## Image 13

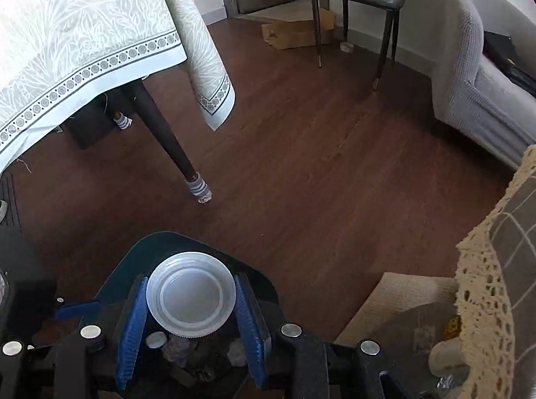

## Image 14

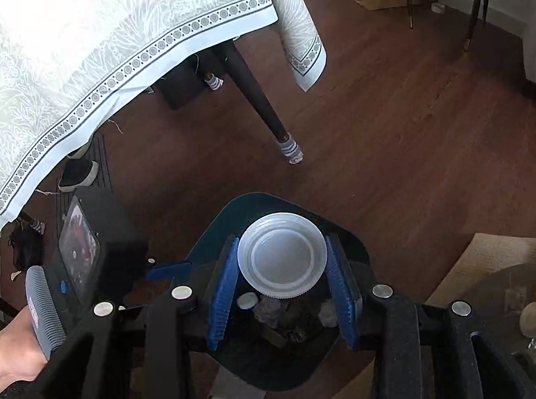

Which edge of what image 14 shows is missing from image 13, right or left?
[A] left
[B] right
A
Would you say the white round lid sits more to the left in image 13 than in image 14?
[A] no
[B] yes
B
